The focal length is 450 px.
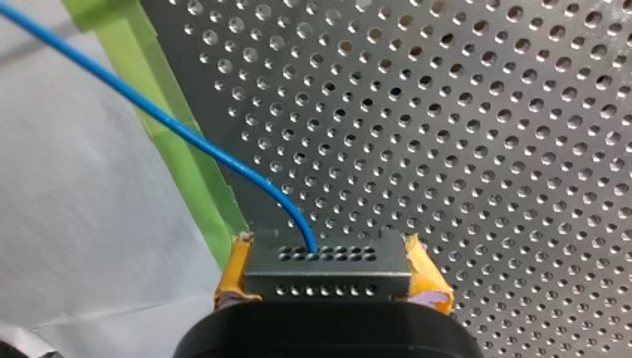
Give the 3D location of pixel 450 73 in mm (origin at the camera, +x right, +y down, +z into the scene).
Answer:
(86, -76, 290)

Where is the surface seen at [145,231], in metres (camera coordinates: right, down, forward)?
(-0.150, 0.035, 0.392)

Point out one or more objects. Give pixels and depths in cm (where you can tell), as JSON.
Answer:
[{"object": "dark connector", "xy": [328, 267], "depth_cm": 10.8}, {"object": "blue cable", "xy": [185, 132]}]

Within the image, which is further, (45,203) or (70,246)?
(70,246)

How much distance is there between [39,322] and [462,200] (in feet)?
1.538

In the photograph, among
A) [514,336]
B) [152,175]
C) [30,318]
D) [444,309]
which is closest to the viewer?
[444,309]

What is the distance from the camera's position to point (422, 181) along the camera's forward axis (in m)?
0.327

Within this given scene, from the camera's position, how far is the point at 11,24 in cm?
31.2

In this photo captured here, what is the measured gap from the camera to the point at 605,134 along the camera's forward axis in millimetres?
294

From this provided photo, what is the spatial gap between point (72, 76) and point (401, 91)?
23.6 cm

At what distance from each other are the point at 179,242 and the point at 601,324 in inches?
14.06

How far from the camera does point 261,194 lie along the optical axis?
13.79 inches

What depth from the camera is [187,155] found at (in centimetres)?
34.2

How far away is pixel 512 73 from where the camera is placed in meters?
0.284

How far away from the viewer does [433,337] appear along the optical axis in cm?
8.3

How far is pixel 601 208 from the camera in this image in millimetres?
319

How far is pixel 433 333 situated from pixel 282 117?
0.251 metres

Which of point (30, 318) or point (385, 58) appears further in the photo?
point (30, 318)
